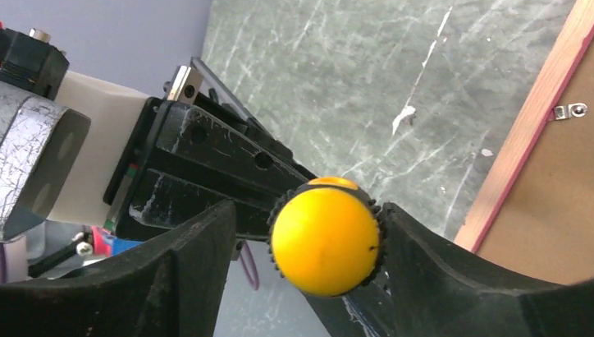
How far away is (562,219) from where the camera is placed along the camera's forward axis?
0.202m

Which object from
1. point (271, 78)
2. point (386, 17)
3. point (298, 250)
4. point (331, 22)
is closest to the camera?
point (298, 250)

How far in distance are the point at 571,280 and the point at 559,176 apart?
2.44 inches

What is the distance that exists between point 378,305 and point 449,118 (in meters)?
0.187

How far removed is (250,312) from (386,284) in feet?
0.957

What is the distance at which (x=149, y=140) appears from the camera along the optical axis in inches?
5.86

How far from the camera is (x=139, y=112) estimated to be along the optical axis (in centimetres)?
15.5

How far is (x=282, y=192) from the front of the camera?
0.170 metres

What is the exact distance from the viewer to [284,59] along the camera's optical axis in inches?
18.46

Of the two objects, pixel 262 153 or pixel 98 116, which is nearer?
pixel 98 116

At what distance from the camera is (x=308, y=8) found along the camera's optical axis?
42.2 centimetres

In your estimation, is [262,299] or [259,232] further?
[262,299]

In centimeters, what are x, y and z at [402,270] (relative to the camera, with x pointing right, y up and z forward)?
(3.3, -3.2, 10.8)

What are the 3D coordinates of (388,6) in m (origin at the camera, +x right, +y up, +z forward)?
(0.085, 0.150, 0.323)

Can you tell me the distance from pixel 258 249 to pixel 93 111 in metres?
0.416

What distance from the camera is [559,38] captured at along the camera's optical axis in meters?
0.196

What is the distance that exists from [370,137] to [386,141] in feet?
0.067

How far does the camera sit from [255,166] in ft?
0.542

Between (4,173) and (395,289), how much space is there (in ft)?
0.396

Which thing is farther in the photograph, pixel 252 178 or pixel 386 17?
pixel 386 17

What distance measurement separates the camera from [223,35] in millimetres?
621

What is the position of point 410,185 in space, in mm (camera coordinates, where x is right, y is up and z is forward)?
(100, -15, 307)

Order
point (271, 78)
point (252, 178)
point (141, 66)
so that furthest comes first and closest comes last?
1. point (141, 66)
2. point (271, 78)
3. point (252, 178)
